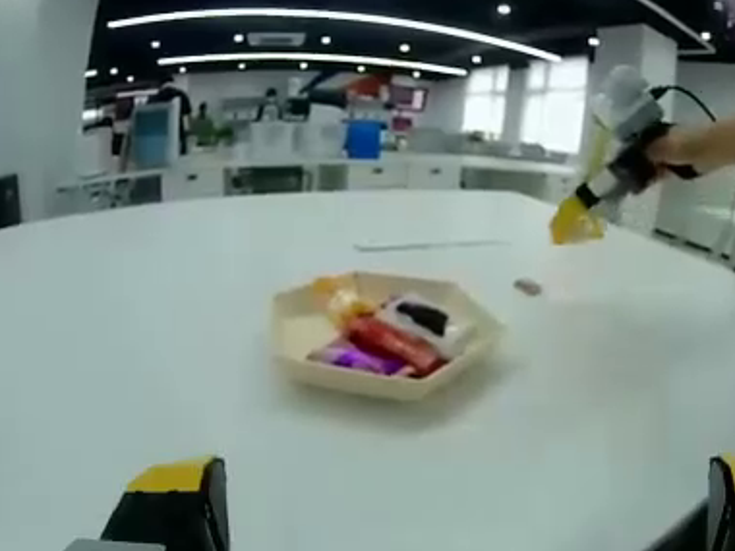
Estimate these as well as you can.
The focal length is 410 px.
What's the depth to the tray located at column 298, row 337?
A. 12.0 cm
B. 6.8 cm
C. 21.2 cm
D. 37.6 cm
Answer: D
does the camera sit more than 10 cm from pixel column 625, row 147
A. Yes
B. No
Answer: A
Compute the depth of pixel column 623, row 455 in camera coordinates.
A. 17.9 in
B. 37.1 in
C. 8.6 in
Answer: C
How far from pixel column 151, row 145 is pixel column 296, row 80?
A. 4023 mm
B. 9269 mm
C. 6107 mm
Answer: A
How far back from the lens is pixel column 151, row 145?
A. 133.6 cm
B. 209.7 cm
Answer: B
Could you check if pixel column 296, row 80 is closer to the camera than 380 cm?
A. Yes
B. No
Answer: B
